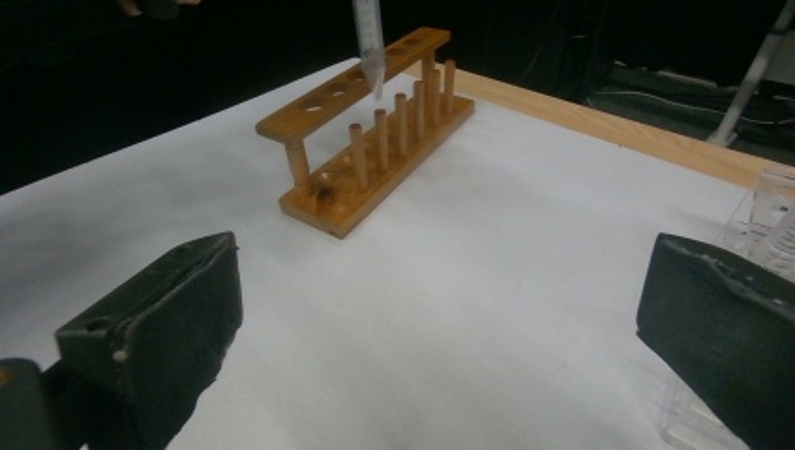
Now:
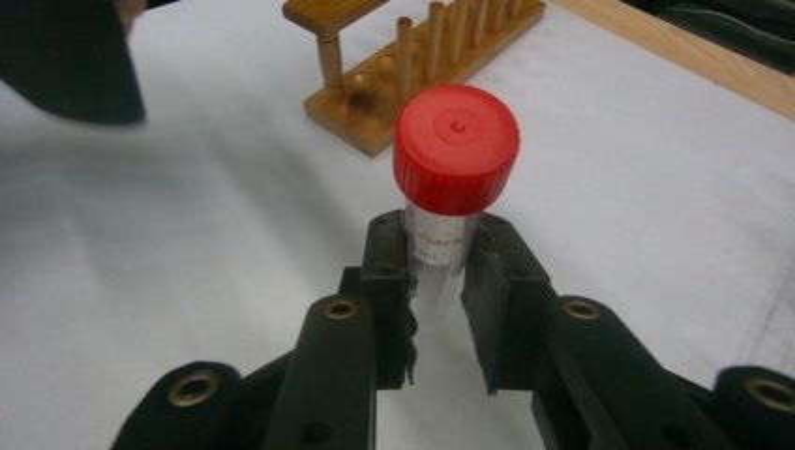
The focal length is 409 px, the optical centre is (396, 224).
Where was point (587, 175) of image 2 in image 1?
[527, 230]
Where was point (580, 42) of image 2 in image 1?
[507, 126]
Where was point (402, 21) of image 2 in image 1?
[353, 127]
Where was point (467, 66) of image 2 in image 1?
[415, 155]
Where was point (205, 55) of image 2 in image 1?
[189, 172]
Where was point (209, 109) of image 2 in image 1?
[195, 216]
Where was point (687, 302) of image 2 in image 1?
[625, 323]
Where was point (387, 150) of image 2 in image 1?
[354, 231]
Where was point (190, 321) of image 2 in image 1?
hidden
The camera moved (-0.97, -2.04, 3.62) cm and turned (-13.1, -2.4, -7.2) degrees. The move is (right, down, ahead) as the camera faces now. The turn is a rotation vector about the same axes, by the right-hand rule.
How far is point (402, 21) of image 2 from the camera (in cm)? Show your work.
In image 1: (353, 127)
Lens distortion: small
With the camera's turn undone = (353, 127) rotated by (13.1, 2.4, 7.2) degrees = (387, 17)
Shift in x = 387 - 402 = -15 px
Pixels from centre = 387 - 396 = -9 px
Depth = (focal length * move right - pixels from centre * move ahead) / shift = (409 * (-0.97) - (-9) * 3.62) / (-15) = (-396.73 - (-32.58)) / (-15) = -364.15 / (-15) = 24.3 cm
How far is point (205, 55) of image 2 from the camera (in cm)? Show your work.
In image 1: (189, 172)
Lens distortion: small
With the camera's turn undone = (189, 172) rotated by (13.1, 2.4, 7.2) degrees = (212, 48)
Shift in x = 212 - 205 = 7 px, too small to triangulate
Depth ≈ 35.0 cm
